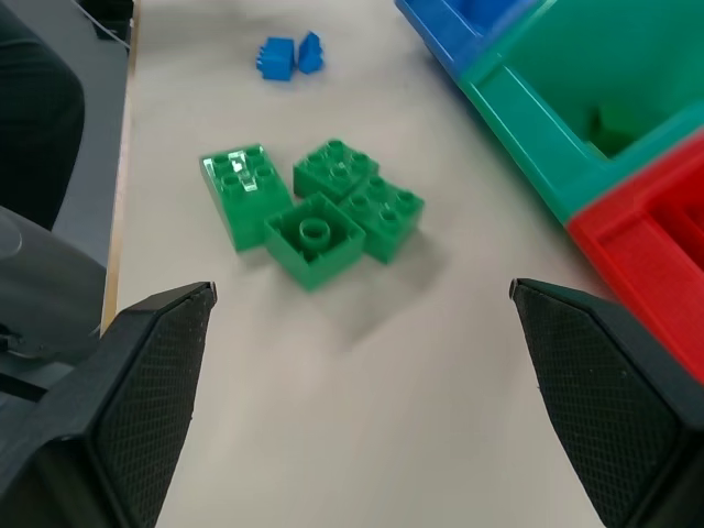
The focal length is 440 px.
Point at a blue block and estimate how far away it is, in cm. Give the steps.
Position in the image: (311, 63)
Opposite edges: (311, 32), (311, 73)
Apparent span = 73 - 32 = 41 px
Real span ≈ 2.7 cm
Distance = focal length * real span / apparent span = 440 * 2.7 / 41 = 29.0 cm
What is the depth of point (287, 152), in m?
0.25
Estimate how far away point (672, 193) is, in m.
0.17
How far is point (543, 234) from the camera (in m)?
0.22
